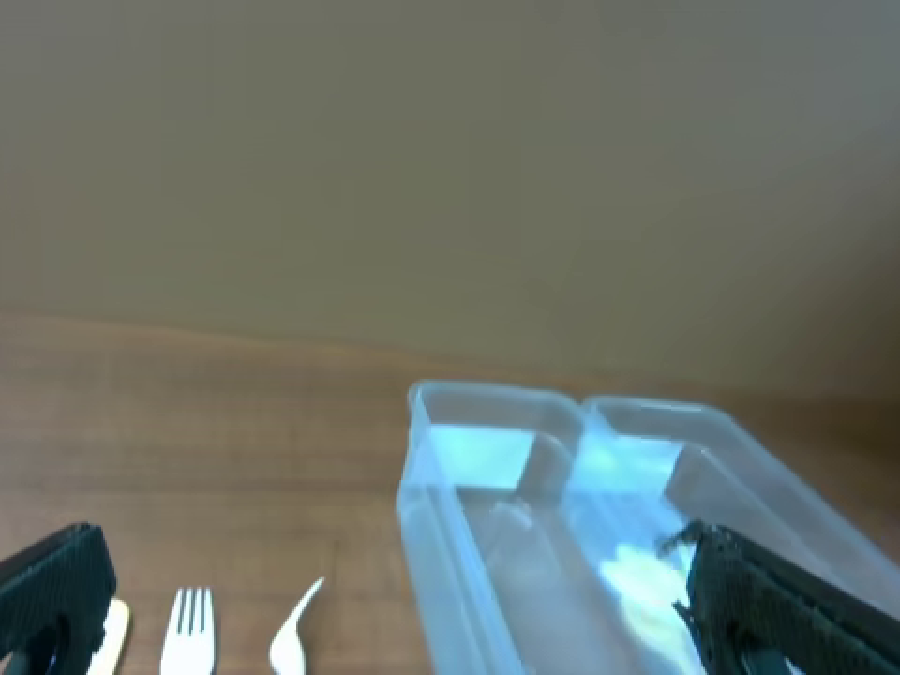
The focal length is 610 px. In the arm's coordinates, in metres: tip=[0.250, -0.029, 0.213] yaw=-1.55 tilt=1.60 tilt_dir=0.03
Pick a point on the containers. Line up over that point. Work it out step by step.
Containers: pixel (554, 507)
Spot straight below the gripper: below the image
Error right in the image ≈ 0.171 m
Error up in the image ≈ 0.315 m
Image right, in the arm's axes = (cos(yaw), sin(yaw)) = (cos(-1.55), sin(-1.55)) = (0.021, -1.000)
Image up, in the arm's axes = (-sin(yaw), cos(yaw)) = (1.000, 0.021)
Move = error right × image right + error up × image up = 0.171 × (0.021, -1.000) + 0.315 × (1.000, 0.021) = (0.319, -0.164) m
New position = tip + move = (0.250, -0.029) + (0.319, -0.164) = (0.569, -0.193) m
Length of the move = √(0.319² + (-0.164)²) = 0.359 m
Lined up to begin with (within 0.02 m)? 0.359 ≥ 0.02, so no
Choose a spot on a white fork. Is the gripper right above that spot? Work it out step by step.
White fork: pixel (188, 629)
Spot straight below the gripper: below the image
Error right in the image ≈ -0.069 m
Error up in the image ≈ 0.157 m
Image right, in the arm's axes = (cos(yaw), sin(yaw)) = (cos(-1.55), sin(-1.55)) = (0.021, -1.000)
Image up, in the arm's axes = (-sin(yaw), cos(yaw)) = (1.000, 0.021)
Move = error right × image right + error up × image up = -0.069 × (0.021, -1.000) + 0.157 × (1.000, 0.021) = (0.156, 0.072) m
New position = tip + move = (0.250, -0.029) + (0.156, 0.072) = (0.406, 0.043) m
Length of the move = √(0.156² + 0.072²) = 0.172 m
Lined up (within 0.02 m)? 0.172 ≥ 0.02, so no
